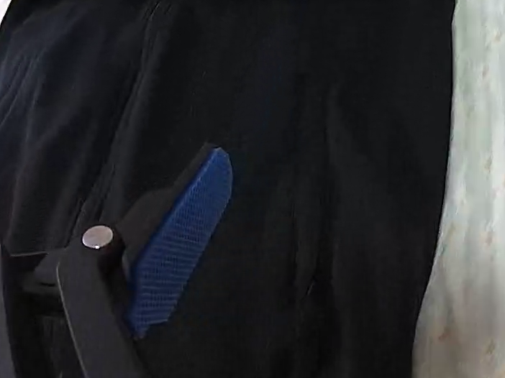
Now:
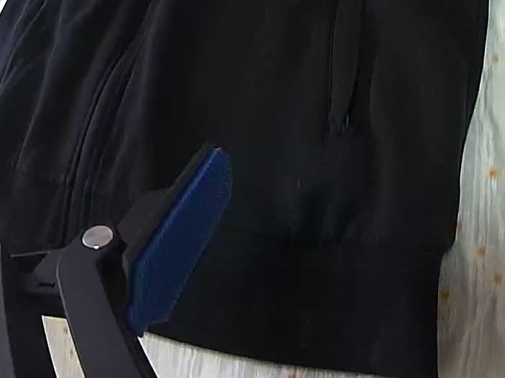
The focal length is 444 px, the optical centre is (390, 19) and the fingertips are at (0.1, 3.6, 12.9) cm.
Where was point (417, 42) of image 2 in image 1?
[376, 217]
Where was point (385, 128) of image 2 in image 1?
[346, 300]
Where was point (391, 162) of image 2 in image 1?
[351, 332]
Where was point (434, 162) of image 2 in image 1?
[389, 337]
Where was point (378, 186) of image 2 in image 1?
[339, 351]
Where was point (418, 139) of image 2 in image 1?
[376, 312]
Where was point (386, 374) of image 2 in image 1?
out of view
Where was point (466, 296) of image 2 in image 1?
out of view
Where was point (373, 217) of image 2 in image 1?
[336, 377]
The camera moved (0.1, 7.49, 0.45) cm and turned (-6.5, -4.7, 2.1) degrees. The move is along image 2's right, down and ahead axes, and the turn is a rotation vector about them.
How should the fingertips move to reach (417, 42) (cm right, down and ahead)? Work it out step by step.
Same point in image 1: (376, 217)
Lens distortion: too large to triangulate
Depth by eye ≈ 25.0 cm
Right of the camera = (x - centre x) * depth / focal length = (417 - 390) * 25.0 / 444 = 1.5 cm
Down from the camera = (y - centre y) * depth / focal length = (42 - 19) * 25.0 / 444 = 1.3 cm
From the fingertips = (right, down, depth) - fingertips = (1.5, 1.3, 25.0) - (0.1, 3.6, 12.9) = (1.4, -2.3, 12.1) cm
If I closed now, would that point be between the fingertips? no
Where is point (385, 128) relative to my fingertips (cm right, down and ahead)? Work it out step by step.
Same point in image 1: (346, 300)
Lens distortion: too large to triangulate
Depth by eye ≈ 22.2 cm
Right of the camera = (x - centre x) * depth / focal length = (385 - 390) * 22.2 / 444 = -0.2 cm
Down from the camera = (y - centre y) * depth / focal length = (128 - 19) * 22.2 / 444 = 5.4 cm
From the fingertips = (right, down, depth) - fingertips = (-0.2, 5.4, 22.2) - (0.1, 3.6, 12.9) = (-0.3, 1.8, 9.3) cm
If I closed now, would that point be between the fingertips? no
